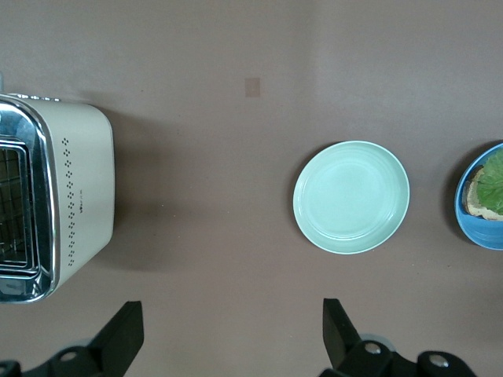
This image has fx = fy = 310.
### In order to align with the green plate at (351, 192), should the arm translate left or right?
right

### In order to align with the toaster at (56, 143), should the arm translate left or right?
left

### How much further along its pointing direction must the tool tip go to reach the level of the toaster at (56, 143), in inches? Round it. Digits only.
7

